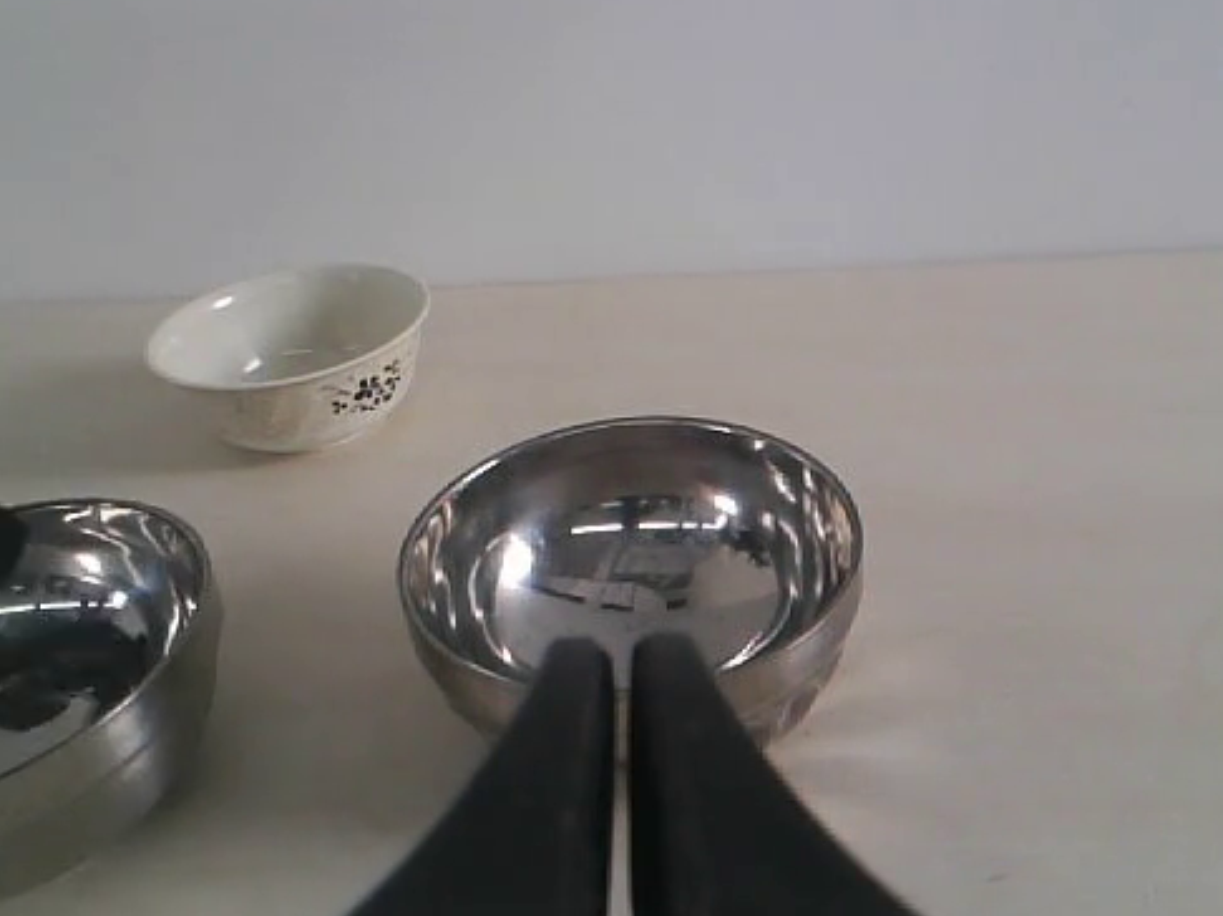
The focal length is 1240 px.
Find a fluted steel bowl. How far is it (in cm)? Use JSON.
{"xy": [615, 532], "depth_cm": 41.1}
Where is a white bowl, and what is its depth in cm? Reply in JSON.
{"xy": [323, 391], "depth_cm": 52.6}
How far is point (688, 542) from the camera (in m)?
0.40
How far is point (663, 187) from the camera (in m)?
0.69
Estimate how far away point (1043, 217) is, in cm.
67.7
